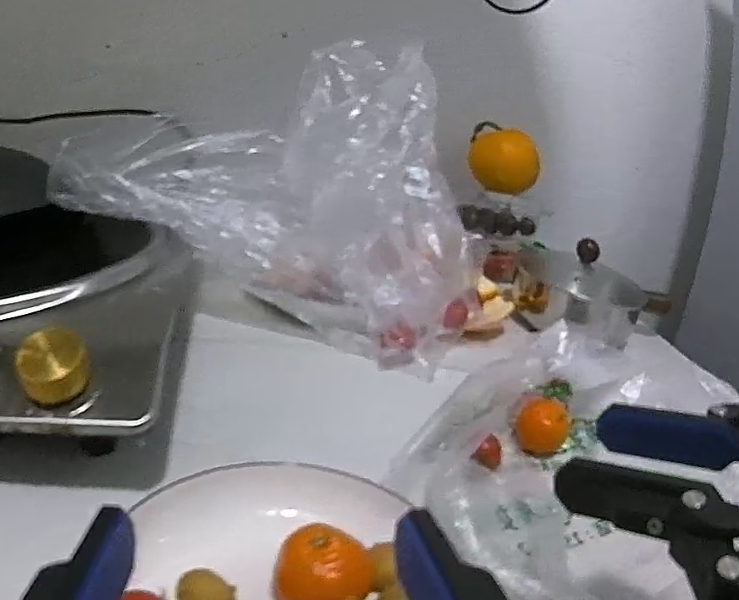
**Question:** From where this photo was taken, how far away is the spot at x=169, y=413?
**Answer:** Approximately 0.341 meters

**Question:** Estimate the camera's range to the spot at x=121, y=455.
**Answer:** Approximately 0.291 meters

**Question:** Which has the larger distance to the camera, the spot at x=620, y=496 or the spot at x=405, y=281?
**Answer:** The spot at x=405, y=281

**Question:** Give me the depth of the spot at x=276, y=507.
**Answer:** Approximately 0.253 meters

